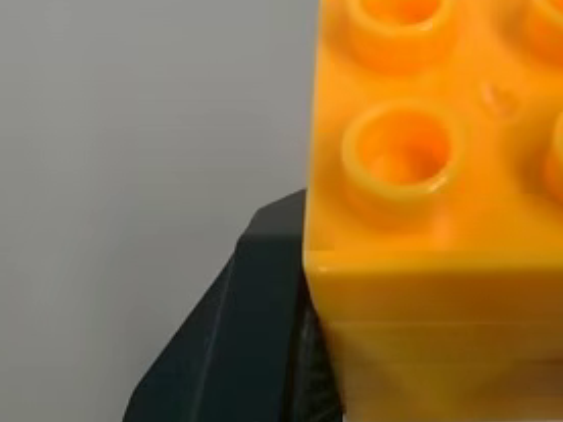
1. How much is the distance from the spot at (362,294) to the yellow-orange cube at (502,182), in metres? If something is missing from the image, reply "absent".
Approximately 0.015 m.
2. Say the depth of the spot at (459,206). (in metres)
Approximately 0.065 m.
